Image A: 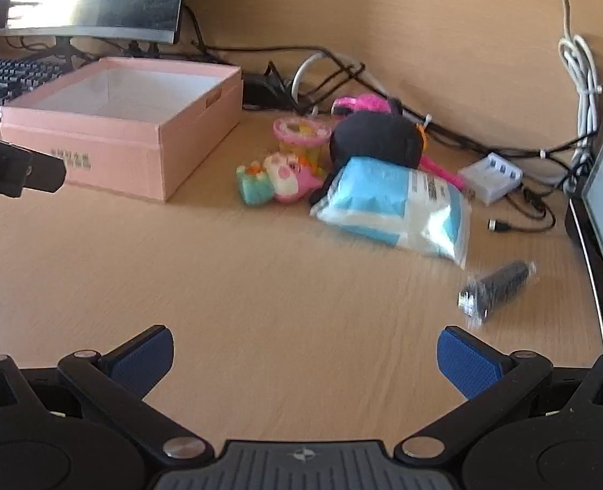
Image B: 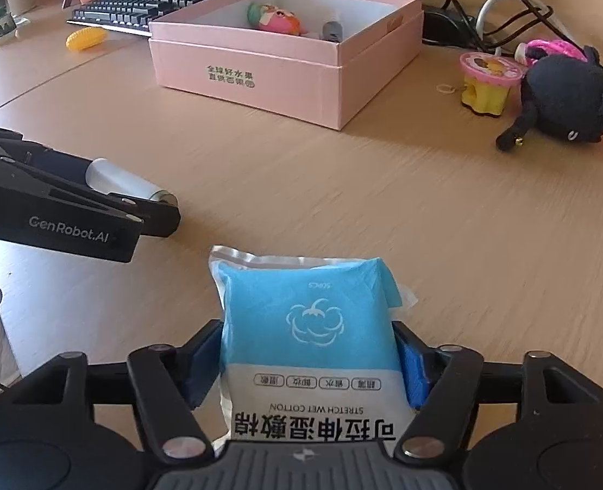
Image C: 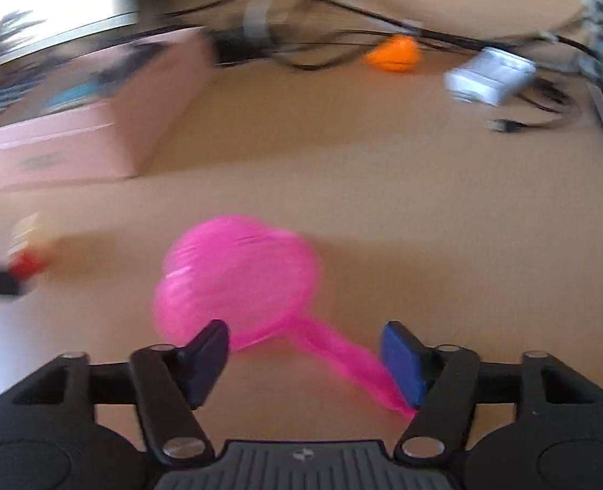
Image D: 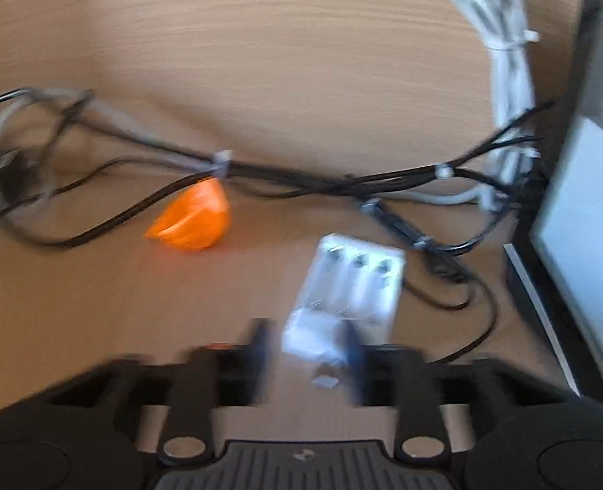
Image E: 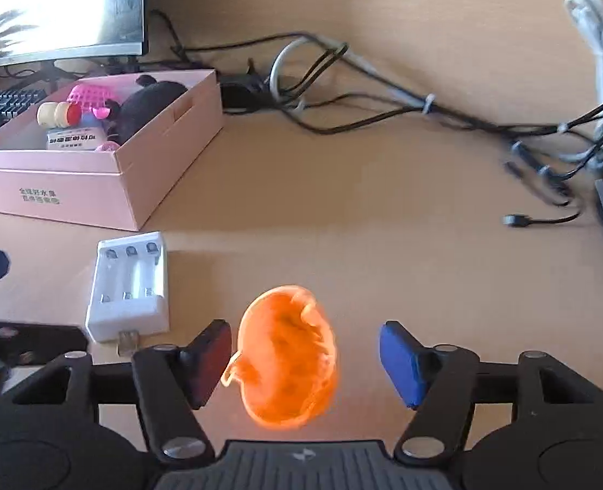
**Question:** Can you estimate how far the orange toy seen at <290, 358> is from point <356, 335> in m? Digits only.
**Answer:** 0.095

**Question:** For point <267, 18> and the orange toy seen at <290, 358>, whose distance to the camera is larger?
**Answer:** point <267, 18>

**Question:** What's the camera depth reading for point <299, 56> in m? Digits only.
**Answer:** 0.464

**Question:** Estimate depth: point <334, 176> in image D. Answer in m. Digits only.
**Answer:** 0.297

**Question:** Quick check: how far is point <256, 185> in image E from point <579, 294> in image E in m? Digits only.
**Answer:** 0.269

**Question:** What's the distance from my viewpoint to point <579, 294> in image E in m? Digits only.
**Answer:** 0.234

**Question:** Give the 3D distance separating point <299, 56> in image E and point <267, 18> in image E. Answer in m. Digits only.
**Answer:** 0.068

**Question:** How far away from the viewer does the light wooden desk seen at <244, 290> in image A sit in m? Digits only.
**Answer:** 0.258

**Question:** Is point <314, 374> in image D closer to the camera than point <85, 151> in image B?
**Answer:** Yes.

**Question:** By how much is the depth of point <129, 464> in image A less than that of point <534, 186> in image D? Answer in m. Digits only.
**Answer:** 0.172

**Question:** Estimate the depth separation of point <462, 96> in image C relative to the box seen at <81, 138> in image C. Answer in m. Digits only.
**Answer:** 0.043

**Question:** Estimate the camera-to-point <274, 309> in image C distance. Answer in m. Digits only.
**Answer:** 0.136

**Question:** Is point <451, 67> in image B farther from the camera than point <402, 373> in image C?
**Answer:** Yes.

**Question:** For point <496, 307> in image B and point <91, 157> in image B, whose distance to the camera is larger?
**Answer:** point <91, 157> in image B

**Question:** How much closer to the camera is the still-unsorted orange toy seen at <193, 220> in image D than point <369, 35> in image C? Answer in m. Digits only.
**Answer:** 0.197

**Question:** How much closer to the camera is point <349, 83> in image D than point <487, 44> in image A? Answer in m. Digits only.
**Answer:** 0.150

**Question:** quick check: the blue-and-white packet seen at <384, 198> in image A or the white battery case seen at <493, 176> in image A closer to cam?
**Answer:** blue-and-white packet

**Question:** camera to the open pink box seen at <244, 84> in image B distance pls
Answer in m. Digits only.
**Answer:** 0.303

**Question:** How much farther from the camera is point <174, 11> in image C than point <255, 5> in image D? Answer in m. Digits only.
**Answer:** 0.282

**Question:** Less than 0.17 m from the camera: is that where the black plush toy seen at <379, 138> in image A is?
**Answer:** No.

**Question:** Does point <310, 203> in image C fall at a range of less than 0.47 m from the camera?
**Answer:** Yes.

